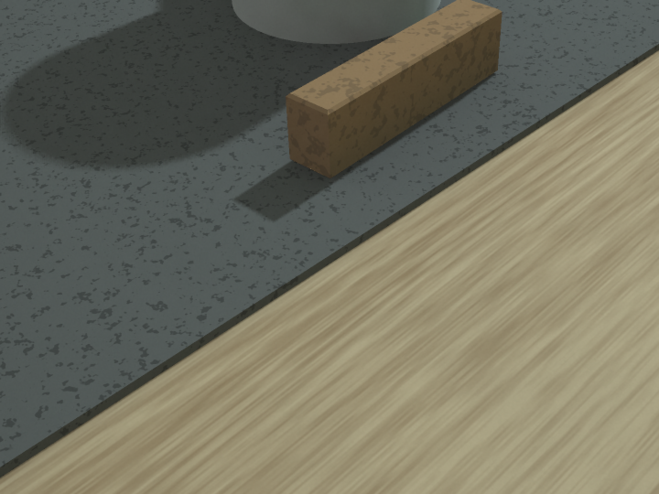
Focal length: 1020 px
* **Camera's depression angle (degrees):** 38 deg
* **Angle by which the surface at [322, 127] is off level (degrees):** 90 deg
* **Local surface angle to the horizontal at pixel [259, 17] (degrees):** 88 deg
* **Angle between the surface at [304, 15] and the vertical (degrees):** 2 deg
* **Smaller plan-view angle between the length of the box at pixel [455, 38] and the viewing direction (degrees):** 44 deg
